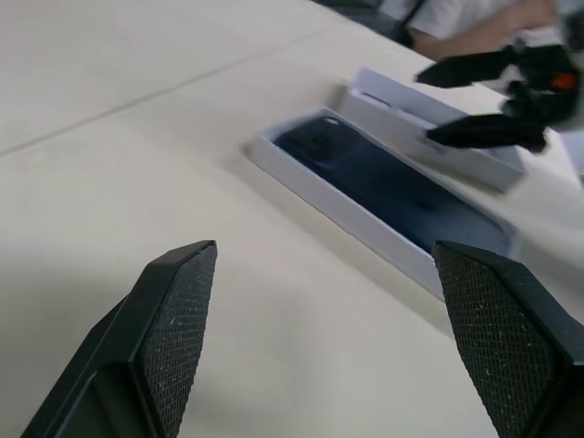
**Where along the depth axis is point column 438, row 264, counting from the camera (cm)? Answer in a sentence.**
The z-distance from the camera to point column 438, row 264 is 10.3cm.

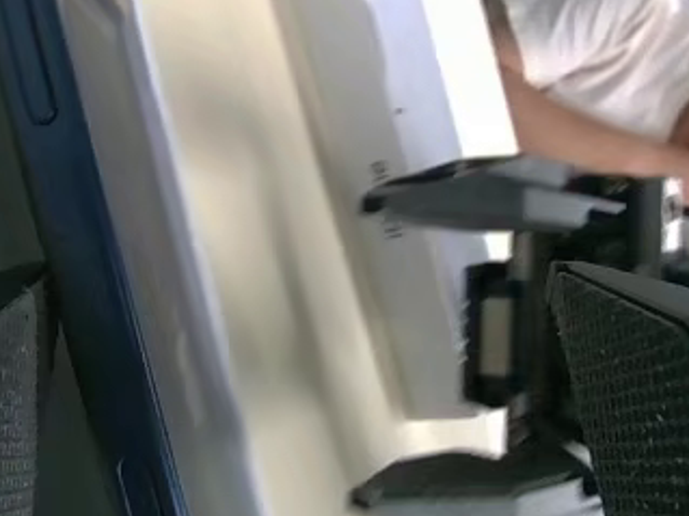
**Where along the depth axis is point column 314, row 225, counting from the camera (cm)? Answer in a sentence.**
The z-distance from the camera to point column 314, row 225 is 32.3cm.

